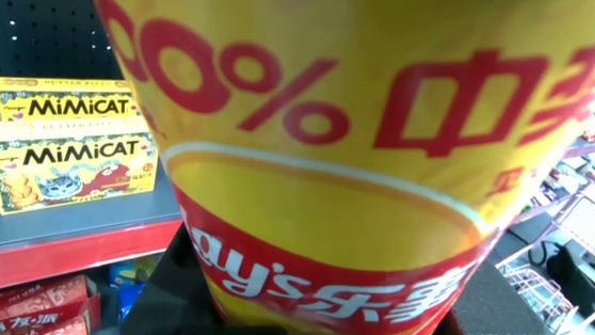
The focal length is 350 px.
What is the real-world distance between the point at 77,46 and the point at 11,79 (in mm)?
140

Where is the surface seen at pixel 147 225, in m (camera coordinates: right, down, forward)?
(-0.191, 0.074, 0.441)

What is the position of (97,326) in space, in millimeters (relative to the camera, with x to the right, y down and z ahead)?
(-403, 321, 689)

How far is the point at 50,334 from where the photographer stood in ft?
1.858

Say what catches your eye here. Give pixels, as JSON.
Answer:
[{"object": "yellow can", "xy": [354, 141]}]

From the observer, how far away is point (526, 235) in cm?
169.2

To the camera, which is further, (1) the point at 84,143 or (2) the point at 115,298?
(2) the point at 115,298

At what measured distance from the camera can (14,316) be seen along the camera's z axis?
568mm

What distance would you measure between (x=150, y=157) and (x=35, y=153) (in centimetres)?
12.3

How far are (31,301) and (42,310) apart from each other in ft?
0.084

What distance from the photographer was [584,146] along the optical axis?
1.322m

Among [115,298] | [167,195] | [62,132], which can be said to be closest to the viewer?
[62,132]

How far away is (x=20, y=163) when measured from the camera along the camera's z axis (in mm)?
361

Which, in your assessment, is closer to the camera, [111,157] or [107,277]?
[111,157]

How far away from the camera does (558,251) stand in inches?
81.14

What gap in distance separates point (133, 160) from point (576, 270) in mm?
2455

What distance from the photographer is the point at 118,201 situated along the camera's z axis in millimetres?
451

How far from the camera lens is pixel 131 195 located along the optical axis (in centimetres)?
46.5
